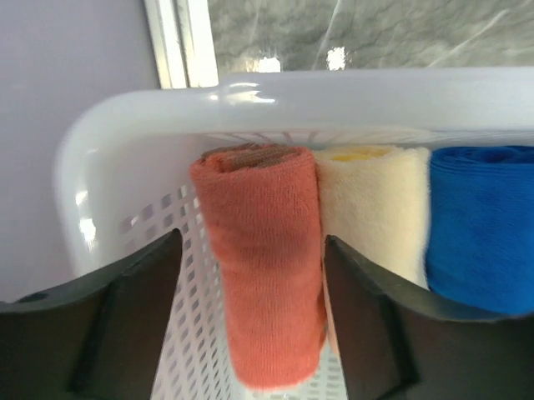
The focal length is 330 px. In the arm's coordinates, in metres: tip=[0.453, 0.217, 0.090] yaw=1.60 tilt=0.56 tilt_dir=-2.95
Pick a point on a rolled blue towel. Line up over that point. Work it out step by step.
Rolled blue towel: at (480, 225)
Spot straight below the gripper: (254, 237)
Gap right in the image ≈ 0.104 m
Gap up in the image ≈ 0.007 m
Image right, in the arm's axes = (cos(yaw), sin(yaw)) = (cos(1.60), sin(1.60)) = (-0.029, 1.000)
Image up, in the arm's axes = (-sin(yaw), cos(yaw)) = (-1.000, -0.029)
Move = gap right · image right + gap up · image up = 0.104 · (-0.029, 1.000) + 0.007 · (-1.000, -0.029) = (-0.010, 0.104) m
New position = tip + move = (0.453, 0.217) + (-0.010, 0.104) = (0.443, 0.321) m
Length of the move = √((-0.010)² + 0.104²) = 0.104 m
Lined up before moving (within 0.02 m)? 0.104 ≥ 0.02, so no
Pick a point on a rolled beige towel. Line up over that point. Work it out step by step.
Rolled beige towel: at (371, 208)
Spot straight below the gripper: (254, 237)
Gap right in the image ≈ 0.053 m
Gap up in the image ≈ 0.013 m
Image right, in the arm's axes = (cos(yaw), sin(yaw)) = (cos(1.60), sin(1.60)) = (-0.029, 1.000)
Image up, in the arm's axes = (-sin(yaw), cos(yaw)) = (-1.000, -0.029)
Move = gap right · image right + gap up · image up = 0.053 · (-0.029, 1.000) + 0.013 · (-1.000, -0.029) = (-0.015, 0.053) m
New position = tip + move = (0.453, 0.217) + (-0.015, 0.053) = (0.438, 0.270) m
Length of the move = √((-0.015)² + 0.053²) = 0.055 m
Lined up before moving (within 0.02 m)? 0.055 ≥ 0.02, so no
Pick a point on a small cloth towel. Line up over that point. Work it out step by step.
Small cloth towel: at (267, 267)
Spot straight below the gripper: (254, 237)
Gap right in the image ≈ 0.007 m
Gap up in the image ≈ -0.016 m
Image right, in the arm's axes = (cos(yaw), sin(yaw)) = (cos(1.60), sin(1.60)) = (-0.029, 1.000)
Image up, in the arm's axes = (-sin(yaw), cos(yaw)) = (-1.000, -0.029)
Move = gap right · image right + gap up · image up = 0.007 · (-0.029, 1.000) + (-0.016) · (-1.000, -0.029) = (0.016, 0.007) m
New position = tip + move = (0.453, 0.217) + (0.016, 0.007) = (0.469, 0.224) m
Length of the move = √(0.016² + 0.007²) = 0.017 m
Lined up before moving (within 0.02 m)? 0.017 < 0.02, so yes
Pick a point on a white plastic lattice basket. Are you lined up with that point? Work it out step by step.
White plastic lattice basket: at (334, 92)
Spot straight below the gripper: (254, 237)
Gap right in the image ≈ 0.029 m
Gap up in the image ≈ 0.064 m
Image right, in the arm's axes = (cos(yaw), sin(yaw)) = (cos(1.60), sin(1.60)) = (-0.029, 1.000)
Image up, in the arm's axes = (-sin(yaw), cos(yaw)) = (-1.000, -0.029)
Move = gap right · image right + gap up · image up = 0.029 · (-0.029, 1.000) + 0.064 · (-1.000, -0.029) = (-0.065, 0.027) m
New position = tip + move = (0.453, 0.217) + (-0.065, 0.027) = (0.388, 0.244) m
Length of the move = √((-0.065)² + 0.027²) = 0.070 m
Lined up (within 0.02 m)? 0.070 ≥ 0.02, so no
